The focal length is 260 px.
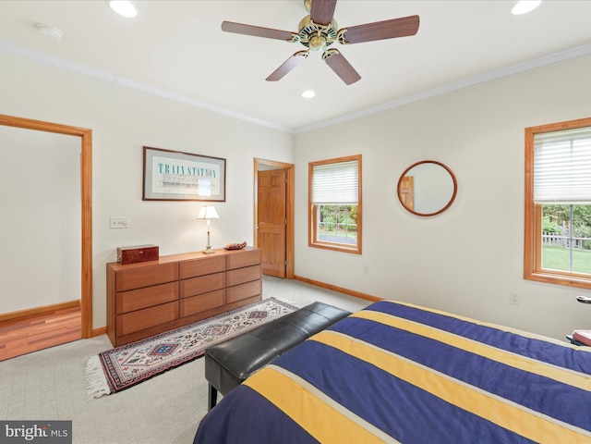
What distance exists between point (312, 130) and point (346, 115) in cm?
73

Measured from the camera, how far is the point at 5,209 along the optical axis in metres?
3.07

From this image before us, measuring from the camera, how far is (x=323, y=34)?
1.74m

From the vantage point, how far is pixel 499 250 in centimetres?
275

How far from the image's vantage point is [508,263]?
270cm

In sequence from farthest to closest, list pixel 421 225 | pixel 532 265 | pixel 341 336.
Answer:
pixel 421 225 → pixel 532 265 → pixel 341 336

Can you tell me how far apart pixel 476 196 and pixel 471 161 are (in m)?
0.40

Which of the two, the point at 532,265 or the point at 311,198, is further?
the point at 311,198

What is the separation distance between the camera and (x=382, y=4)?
182 cm

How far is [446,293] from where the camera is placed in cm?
311

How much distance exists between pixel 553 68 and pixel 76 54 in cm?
449

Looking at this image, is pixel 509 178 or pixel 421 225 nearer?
pixel 509 178

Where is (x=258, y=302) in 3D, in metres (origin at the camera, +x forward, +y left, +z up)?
(3.73, 0.54, -1.15)

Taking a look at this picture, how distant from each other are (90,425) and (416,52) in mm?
3770

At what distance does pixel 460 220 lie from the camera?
3.00m

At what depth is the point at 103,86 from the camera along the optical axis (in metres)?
2.77

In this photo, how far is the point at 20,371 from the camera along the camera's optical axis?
2102 mm

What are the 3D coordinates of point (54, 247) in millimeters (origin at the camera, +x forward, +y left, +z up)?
(3391, 3172, -334)

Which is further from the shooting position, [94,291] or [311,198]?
[311,198]

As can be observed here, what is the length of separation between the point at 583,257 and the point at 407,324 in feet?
7.31

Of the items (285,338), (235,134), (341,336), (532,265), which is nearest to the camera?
(341,336)

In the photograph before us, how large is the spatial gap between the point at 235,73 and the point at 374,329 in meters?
2.76

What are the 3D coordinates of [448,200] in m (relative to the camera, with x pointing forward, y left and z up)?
(3.08, -1.82, 0.26)
